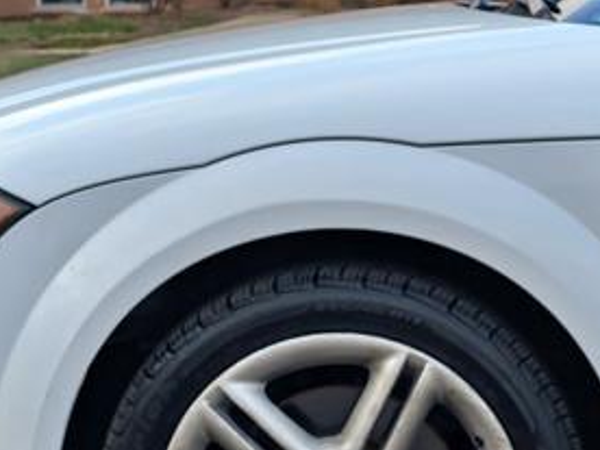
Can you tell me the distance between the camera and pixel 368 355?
9.52 feet

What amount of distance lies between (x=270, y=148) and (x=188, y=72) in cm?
31

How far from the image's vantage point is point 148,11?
89.2 ft

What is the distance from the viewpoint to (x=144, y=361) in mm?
2994

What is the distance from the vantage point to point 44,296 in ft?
9.67

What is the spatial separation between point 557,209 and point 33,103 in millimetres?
987

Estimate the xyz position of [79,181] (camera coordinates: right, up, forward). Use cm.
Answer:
(-37, 7, 297)

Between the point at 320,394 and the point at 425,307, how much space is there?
0.81 feet

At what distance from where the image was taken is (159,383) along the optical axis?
2919 millimetres

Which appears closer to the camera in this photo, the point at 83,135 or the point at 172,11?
the point at 83,135

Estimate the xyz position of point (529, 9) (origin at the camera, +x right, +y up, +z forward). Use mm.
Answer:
(469, 440, 3540)

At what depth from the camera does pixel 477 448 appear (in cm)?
294

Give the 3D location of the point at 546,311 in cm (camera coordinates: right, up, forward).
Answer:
(42, -15, 292)

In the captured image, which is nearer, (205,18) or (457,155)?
(457,155)

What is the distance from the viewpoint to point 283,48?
3.25 meters

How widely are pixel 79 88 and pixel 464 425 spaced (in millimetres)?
956

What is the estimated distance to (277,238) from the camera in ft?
9.68

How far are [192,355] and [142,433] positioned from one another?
157mm

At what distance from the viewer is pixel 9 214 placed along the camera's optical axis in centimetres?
297

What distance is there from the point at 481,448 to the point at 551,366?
0.19 metres

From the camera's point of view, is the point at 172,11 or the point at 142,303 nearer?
the point at 142,303
